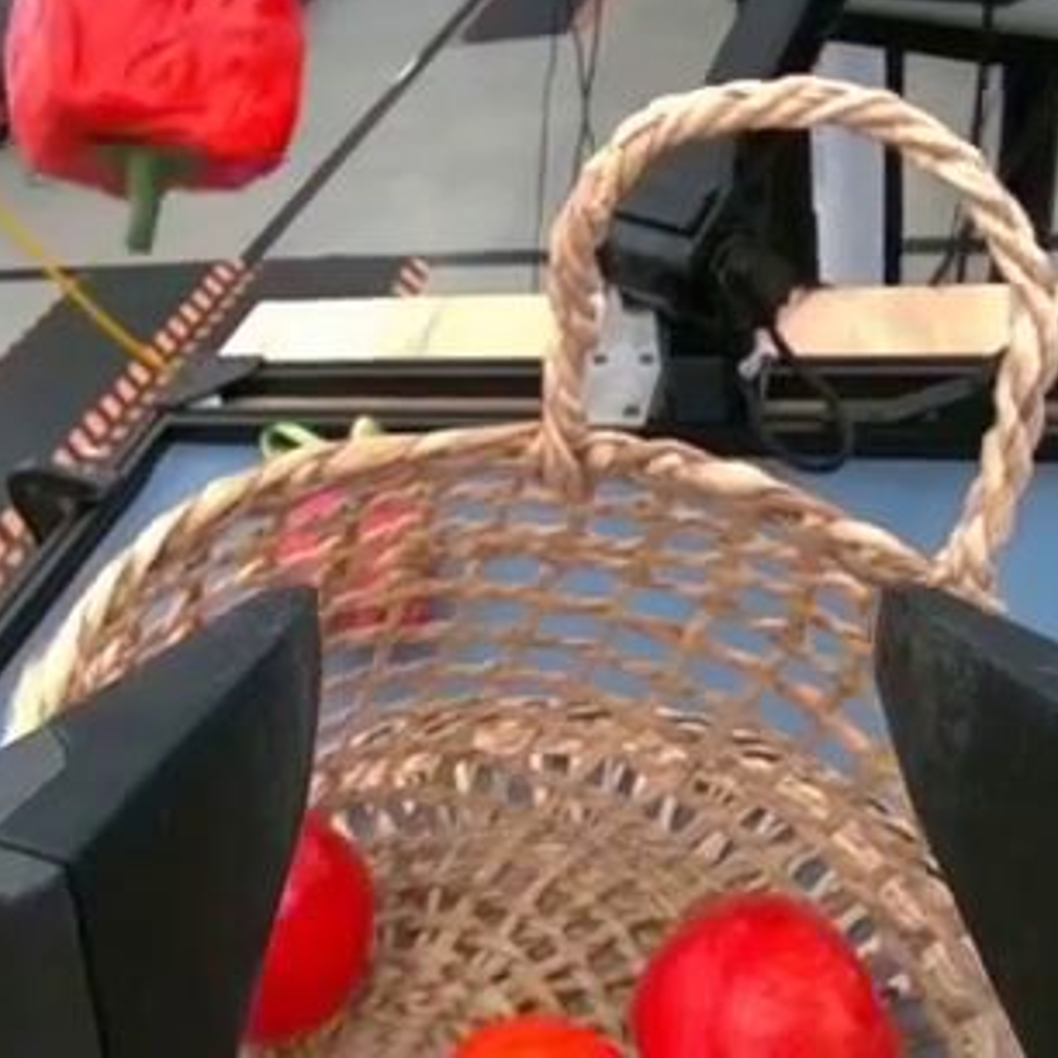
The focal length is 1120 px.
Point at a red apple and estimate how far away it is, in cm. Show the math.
Pixel: (755, 990)
Opposite edges: (641, 976), (866, 976)
Size in the image = 866 - 641 = 225 px
Real size ≈ 6.6 cm
Distance = focal length × real size / size in the image = 1120 × 6.6 / 225 = 32.9 cm
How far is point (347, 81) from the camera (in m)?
3.805
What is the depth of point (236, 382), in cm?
78.9
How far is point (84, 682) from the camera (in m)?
0.264
